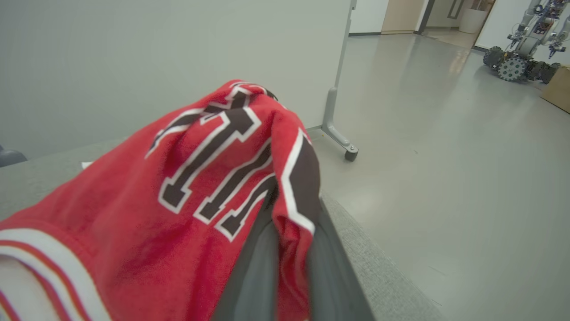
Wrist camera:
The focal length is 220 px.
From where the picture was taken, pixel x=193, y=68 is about 52.2 centimeters away.
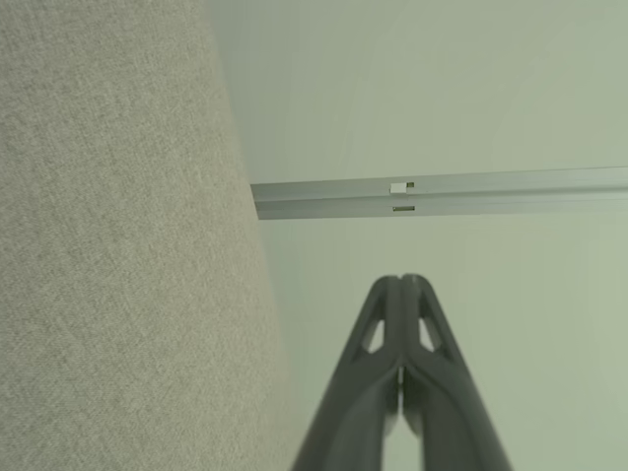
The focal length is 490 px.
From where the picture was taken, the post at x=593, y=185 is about 62.1 centimeters away.
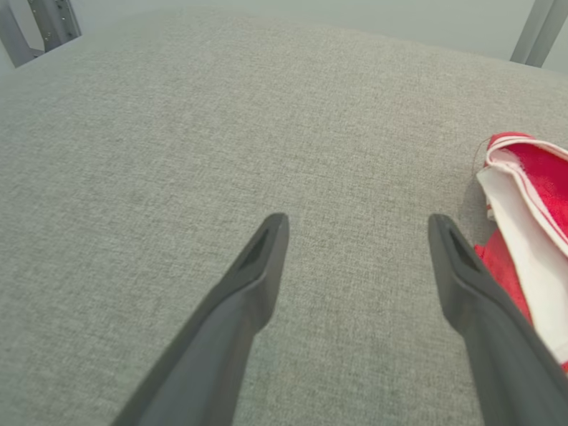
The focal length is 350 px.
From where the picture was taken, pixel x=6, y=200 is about 19.3 centimeters away.
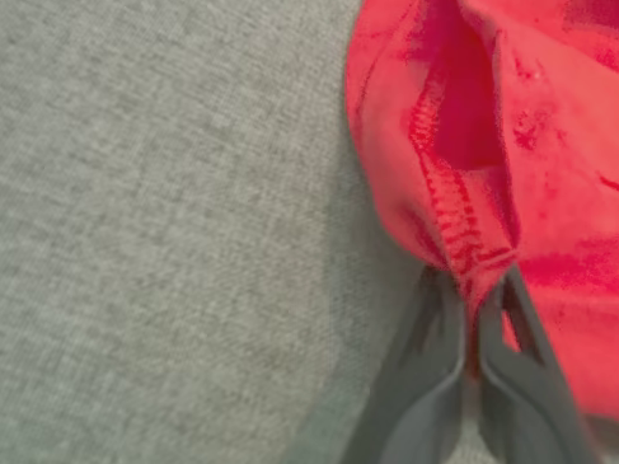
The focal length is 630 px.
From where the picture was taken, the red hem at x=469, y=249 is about 10.6 centimeters away.
